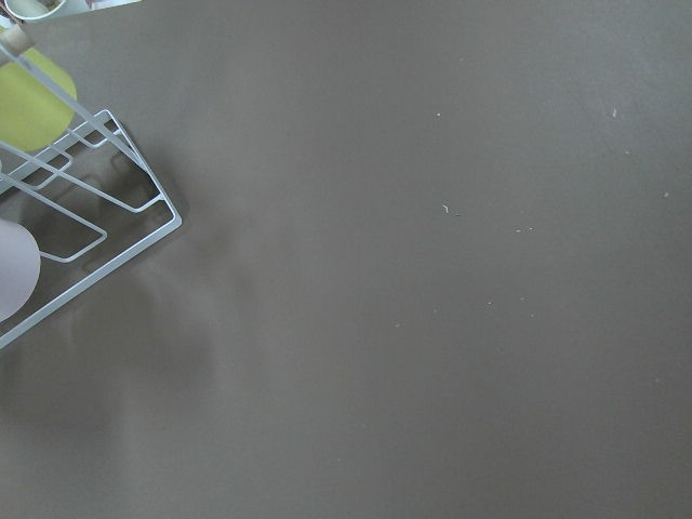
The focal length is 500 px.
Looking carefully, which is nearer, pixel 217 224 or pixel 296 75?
pixel 217 224

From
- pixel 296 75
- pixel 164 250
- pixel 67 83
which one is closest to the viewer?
pixel 67 83

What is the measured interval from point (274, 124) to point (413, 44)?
0.146 meters

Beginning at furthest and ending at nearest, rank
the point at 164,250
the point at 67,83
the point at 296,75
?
1. the point at 296,75
2. the point at 164,250
3. the point at 67,83

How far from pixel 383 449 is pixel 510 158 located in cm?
25.7

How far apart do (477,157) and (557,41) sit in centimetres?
13.3

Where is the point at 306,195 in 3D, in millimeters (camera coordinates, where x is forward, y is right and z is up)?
(431, -34, 58)

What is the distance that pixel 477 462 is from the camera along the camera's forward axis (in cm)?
36.9

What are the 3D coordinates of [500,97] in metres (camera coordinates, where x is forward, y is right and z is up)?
(0.437, 0.133, 0.143)

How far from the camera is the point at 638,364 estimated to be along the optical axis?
37.6 centimetres

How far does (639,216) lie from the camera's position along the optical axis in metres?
0.402

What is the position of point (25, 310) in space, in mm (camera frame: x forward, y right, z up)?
(425, -272, -41)

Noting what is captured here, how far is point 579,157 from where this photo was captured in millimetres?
418

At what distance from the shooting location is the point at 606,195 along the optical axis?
0.408 meters

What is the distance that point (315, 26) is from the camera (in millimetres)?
471

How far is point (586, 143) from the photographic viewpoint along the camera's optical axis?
420 millimetres

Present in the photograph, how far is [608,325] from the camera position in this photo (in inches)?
15.11

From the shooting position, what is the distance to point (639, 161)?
412 mm

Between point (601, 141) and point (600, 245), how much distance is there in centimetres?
9.1

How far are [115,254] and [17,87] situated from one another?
5.87 inches

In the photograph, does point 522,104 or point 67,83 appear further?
point 522,104

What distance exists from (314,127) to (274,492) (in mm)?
302
